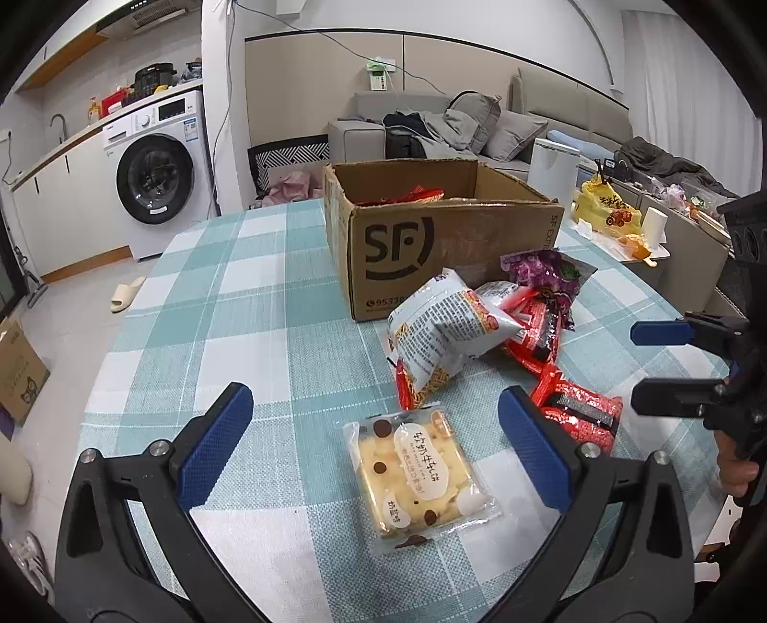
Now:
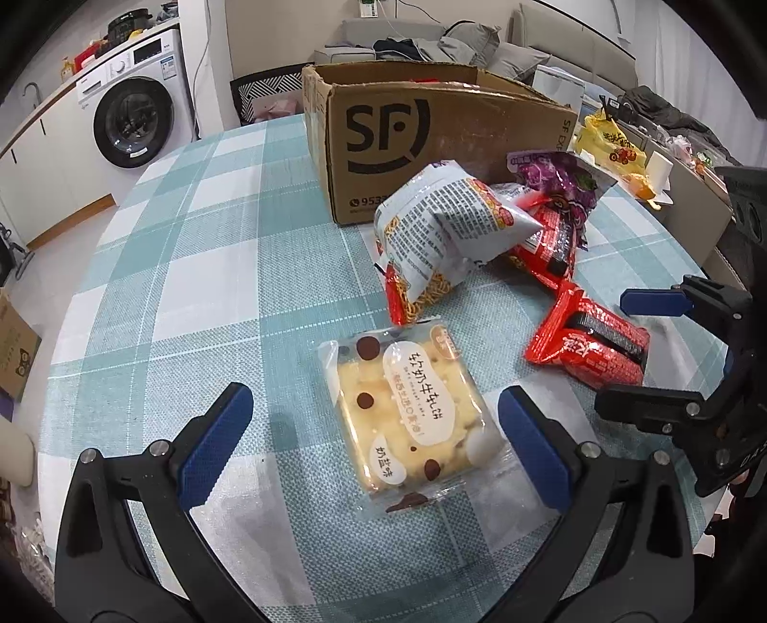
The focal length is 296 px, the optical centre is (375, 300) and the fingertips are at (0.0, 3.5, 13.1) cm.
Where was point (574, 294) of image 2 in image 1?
[554, 376]
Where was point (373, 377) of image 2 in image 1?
[386, 450]
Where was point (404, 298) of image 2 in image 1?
[411, 388]
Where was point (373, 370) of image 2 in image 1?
[386, 445]
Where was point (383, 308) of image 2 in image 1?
[394, 395]
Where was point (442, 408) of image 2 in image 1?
[439, 473]
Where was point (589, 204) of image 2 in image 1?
[573, 291]
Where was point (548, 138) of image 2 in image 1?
[538, 233]
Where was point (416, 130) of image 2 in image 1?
[422, 243]
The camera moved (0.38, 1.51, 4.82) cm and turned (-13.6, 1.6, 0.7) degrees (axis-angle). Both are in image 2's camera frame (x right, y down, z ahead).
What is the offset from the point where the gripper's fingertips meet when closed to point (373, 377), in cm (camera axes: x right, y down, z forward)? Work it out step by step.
Same point in image 1: (386, 450)
Lens distortion: small
Without the rotation = (386, 450) rotated by (13.6, -1.6, -0.7) degrees = (378, 370)
Parallax in y = 370 - 377 = -7 px, too small to triangulate
Estimated depth ≈ 14.2 cm
Right of the camera = (x - centre x) · depth / focal length = (373 - 375) · 14.2 / 296 = -0.1 cm
Down from the camera = (y - centre y) · depth / focal length = (377 - 300) · 14.2 / 296 = 3.7 cm
From the fingertips = (right, down, depth) - fingertips = (-0.1, 3.7, 14.2) - (0.0, 3.5, 13.1) = (-0.1, 0.2, 1.1) cm
Between the fingers? maybe
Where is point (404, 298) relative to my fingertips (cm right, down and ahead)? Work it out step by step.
Same point in image 1: (411, 388)
Lens distortion: too large to triangulate
Estimated depth ≈ 18.1 cm
Right of the camera = (x - centre x) · depth / focal length = (404 - 375) · 18.1 / 296 = 1.8 cm
Down from the camera = (y - centre y) · depth / focal length = (298 - 300) · 18.1 / 296 = -0.1 cm
From the fingertips = (right, down, depth) - fingertips = (1.8, -0.1, 18.1) - (0.0, 3.5, 13.1) = (1.8, -3.6, 5.0) cm
Between the fingers? no
